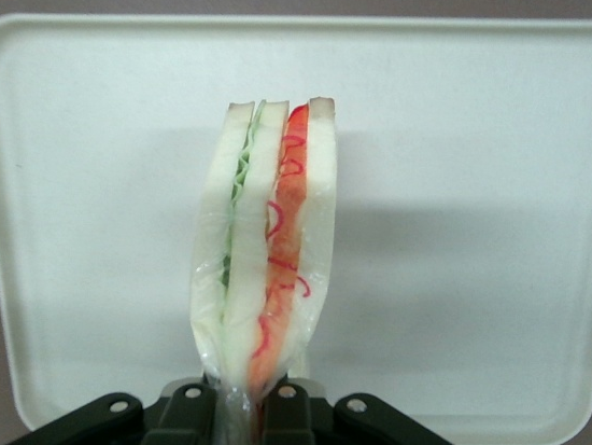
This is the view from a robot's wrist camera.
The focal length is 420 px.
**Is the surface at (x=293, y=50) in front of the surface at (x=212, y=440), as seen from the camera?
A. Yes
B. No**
B

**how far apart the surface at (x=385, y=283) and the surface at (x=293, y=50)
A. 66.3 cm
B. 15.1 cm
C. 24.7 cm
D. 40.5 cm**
B

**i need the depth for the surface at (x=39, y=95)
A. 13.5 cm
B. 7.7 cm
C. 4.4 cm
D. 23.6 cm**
D

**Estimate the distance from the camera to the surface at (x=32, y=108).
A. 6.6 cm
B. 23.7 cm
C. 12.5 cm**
B

